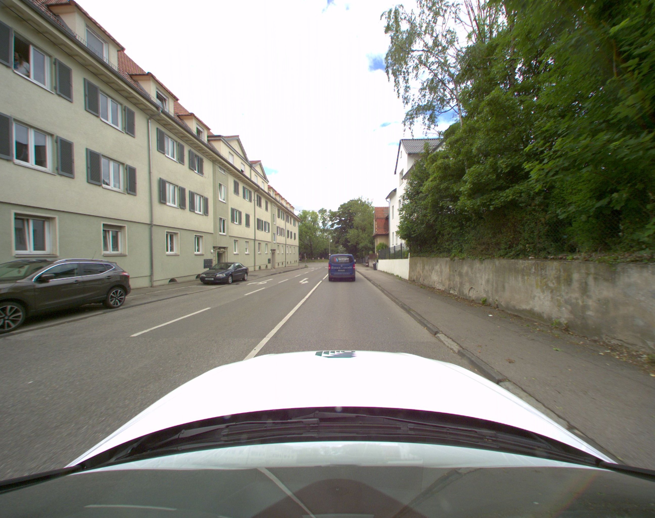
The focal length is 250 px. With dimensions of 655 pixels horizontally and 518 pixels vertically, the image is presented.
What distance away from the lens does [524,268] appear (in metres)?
5.91

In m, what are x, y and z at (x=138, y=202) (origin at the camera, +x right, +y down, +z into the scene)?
(-10.01, -2.79, 12.69)

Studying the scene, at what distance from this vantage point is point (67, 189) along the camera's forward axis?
9432 mm

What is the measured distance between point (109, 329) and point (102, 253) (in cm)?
729

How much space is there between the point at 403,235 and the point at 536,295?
27.7 feet

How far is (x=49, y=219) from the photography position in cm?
899

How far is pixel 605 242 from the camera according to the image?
4.45 m

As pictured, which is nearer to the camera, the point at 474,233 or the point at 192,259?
the point at 474,233

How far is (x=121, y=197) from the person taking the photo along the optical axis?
1170cm

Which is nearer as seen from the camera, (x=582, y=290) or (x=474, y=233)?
(x=582, y=290)

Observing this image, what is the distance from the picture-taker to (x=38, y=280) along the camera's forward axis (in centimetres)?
597

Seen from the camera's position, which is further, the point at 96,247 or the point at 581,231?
the point at 96,247

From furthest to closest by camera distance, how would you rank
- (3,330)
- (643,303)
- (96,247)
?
(96,247) → (3,330) → (643,303)

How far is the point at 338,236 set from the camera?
2523 inches

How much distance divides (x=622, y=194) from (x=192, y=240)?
775 inches

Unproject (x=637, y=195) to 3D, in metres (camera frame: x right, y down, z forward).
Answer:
(5.51, -1.10, 4.42)

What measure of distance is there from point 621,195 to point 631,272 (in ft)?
4.26

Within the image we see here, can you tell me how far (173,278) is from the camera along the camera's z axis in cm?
1536

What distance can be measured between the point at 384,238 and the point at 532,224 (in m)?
32.7

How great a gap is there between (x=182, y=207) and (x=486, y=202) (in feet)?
55.8

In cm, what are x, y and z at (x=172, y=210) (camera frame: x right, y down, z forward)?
(-994, -289, 1532)

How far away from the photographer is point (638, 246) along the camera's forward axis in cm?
382

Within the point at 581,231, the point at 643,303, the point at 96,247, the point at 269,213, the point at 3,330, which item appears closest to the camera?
the point at 643,303
